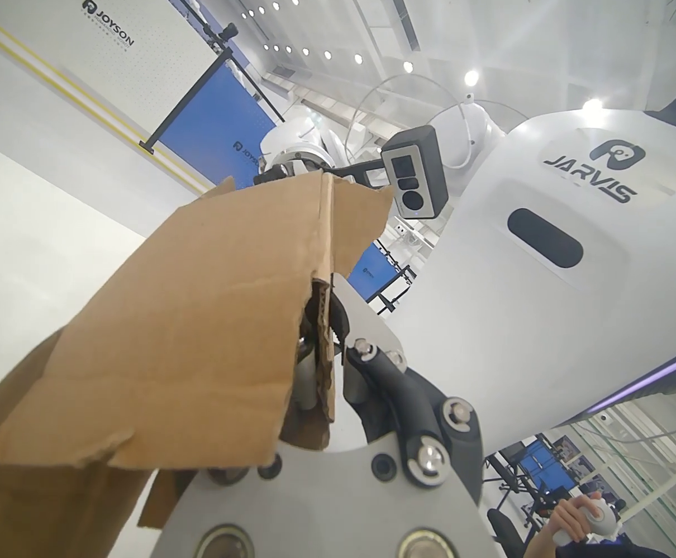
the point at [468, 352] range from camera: 27.2 centimeters
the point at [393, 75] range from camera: 526.9 centimeters
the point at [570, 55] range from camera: 334.3 centimeters
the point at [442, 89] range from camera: 487.9 centimeters
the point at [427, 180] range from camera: 19.7 centimeters
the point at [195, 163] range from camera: 261.0 centimeters
